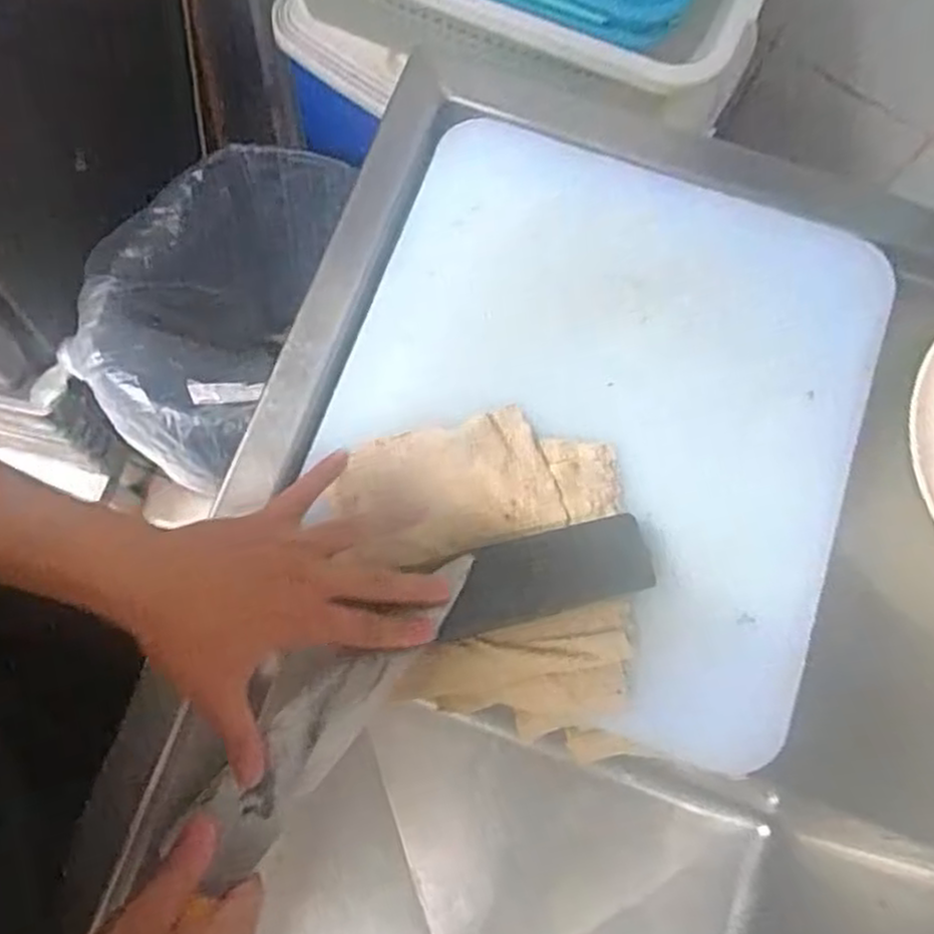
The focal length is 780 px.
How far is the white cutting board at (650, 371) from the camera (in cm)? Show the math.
Edges: (780, 210), (615, 732)
True size ≈ 37.4 cm
Size in pixels = √((780 - 615)² + (732 - 210)²) = 547 px
Distance from the camera = focal length × true size / size in pixels = 780 × 37.4 / 547 = 53.3 cm
